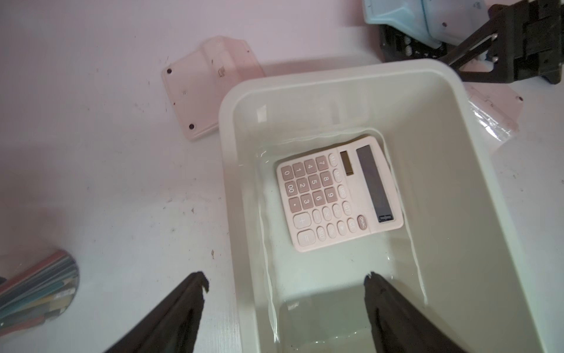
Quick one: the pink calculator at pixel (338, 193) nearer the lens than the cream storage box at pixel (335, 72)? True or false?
False
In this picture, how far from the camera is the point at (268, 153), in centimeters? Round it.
About 30 cm
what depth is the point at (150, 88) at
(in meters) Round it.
About 0.31 m
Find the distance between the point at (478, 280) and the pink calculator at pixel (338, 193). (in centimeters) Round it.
About 15 cm
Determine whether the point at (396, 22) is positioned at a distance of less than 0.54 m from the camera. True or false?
True
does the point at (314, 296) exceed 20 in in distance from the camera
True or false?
False
